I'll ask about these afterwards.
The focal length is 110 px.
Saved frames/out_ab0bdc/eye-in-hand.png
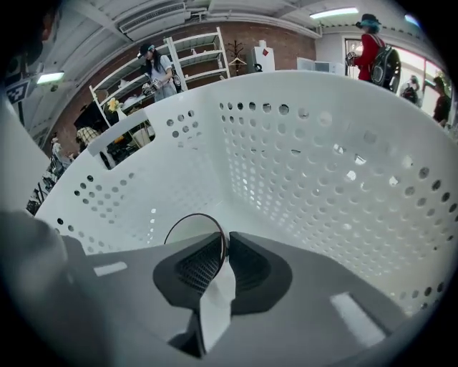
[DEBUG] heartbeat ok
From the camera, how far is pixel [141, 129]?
6.5 ft

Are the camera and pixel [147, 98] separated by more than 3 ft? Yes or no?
yes

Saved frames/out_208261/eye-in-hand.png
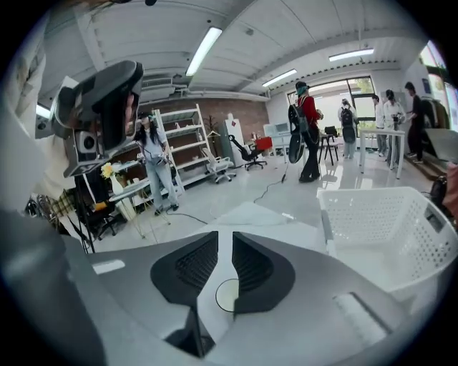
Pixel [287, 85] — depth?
11.0 ft

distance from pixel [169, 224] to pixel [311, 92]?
19.8 ft

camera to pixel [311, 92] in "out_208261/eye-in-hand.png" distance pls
9.6 ft

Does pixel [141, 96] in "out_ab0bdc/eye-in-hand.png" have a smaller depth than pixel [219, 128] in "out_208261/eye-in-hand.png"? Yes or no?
yes

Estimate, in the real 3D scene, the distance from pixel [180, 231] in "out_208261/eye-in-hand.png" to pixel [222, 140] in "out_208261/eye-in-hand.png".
9.7 ft

